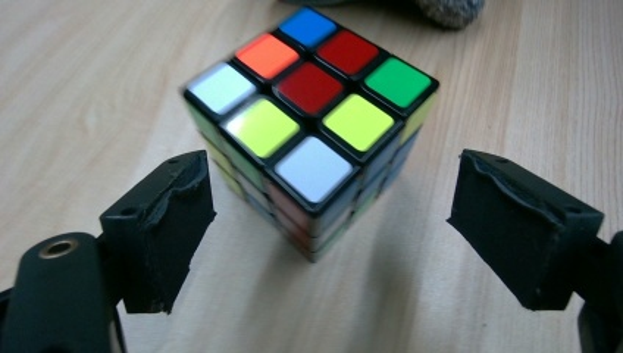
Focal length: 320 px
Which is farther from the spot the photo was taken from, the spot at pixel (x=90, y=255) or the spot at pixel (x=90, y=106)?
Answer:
The spot at pixel (x=90, y=106)
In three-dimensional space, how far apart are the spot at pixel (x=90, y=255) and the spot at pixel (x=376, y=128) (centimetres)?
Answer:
6.7 cm
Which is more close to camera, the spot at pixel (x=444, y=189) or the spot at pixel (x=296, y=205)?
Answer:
The spot at pixel (x=296, y=205)
